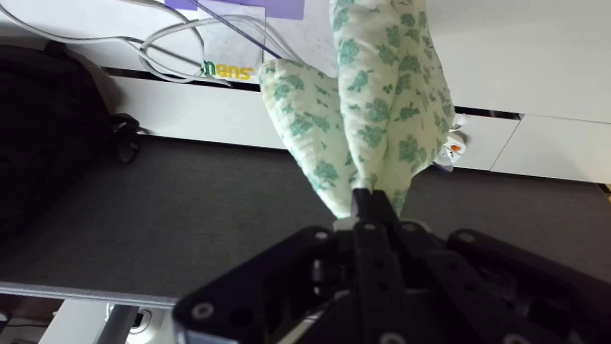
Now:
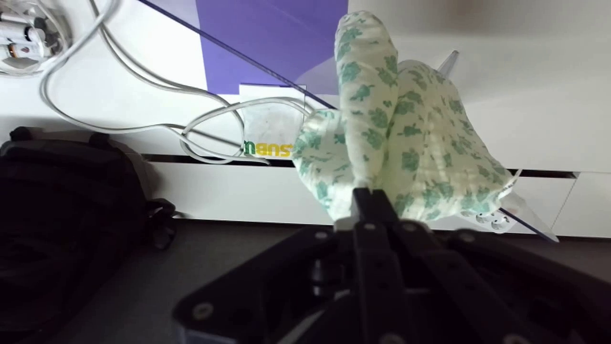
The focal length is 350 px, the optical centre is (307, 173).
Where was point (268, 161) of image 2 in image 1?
[229, 83]
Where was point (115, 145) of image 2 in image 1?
[72, 56]
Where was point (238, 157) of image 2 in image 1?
[199, 77]
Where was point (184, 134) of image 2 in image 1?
[142, 49]
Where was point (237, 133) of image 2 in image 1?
[197, 51]
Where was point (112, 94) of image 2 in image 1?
[64, 0]
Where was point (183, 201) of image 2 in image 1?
[147, 118]
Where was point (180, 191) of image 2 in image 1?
[143, 108]
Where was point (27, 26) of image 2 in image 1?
out of view
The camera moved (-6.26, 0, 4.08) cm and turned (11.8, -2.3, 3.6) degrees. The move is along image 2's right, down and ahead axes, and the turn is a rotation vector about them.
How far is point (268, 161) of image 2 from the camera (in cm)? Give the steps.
Same point in image 1: (229, 83)
Lens distortion: small
Without the rotation = (229, 83) rotated by (-11.8, 2.3, -3.6) degrees = (243, 162)
Disparity in x = 243 - 268 = -25 px
Pixels from centre = 243 - 307 = -64 px
Depth = (focal length · move right - pixels from centre · move ahead) / disparity = (350 · (-6.26) - (-64) · 4.08) / (-25) = (-2191 - (-261.12)) / (-25) = -1929.88 / (-25) = 77.2 cm
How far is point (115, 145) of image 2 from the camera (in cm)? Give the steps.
Same point in image 1: (72, 56)
Lens distortion: small
Without the rotation = (72, 56) rotated by (-11.8, 2.3, -3.6) degrees = (97, 147)
Disparity in x = 97 - 115 = -18 px
Pixels from centre = 97 - 307 = -210 px
Depth = (focal length · move right - pixels from centre · move ahead) / disparity = (350 · (-6.26) - (-210) · 4.08) / (-18) = (-2191 - (-856.8)) / (-18) = -1334.2 / (-18) = 74.1 cm
